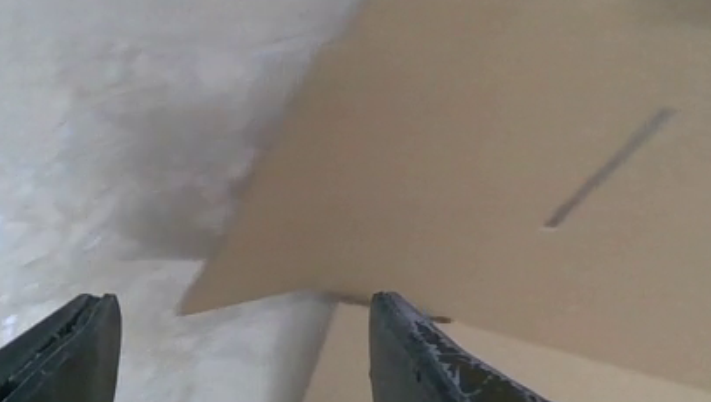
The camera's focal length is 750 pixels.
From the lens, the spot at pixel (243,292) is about 29.1 cm away.
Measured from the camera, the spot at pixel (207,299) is 28.5 cm away.
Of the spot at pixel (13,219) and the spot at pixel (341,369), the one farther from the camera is the spot at pixel (341,369).
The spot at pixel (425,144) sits 32.1 cm from the camera.
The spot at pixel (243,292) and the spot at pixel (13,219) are 9.0 cm apart.
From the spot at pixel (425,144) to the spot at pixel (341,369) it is 10.0 cm.
